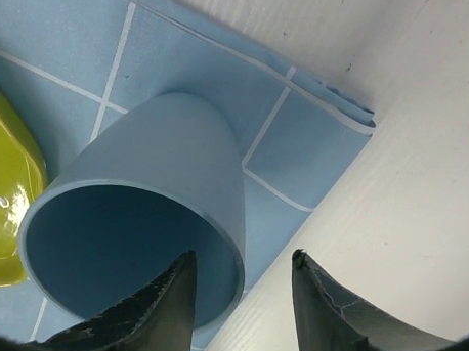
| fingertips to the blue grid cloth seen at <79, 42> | 14 cm |
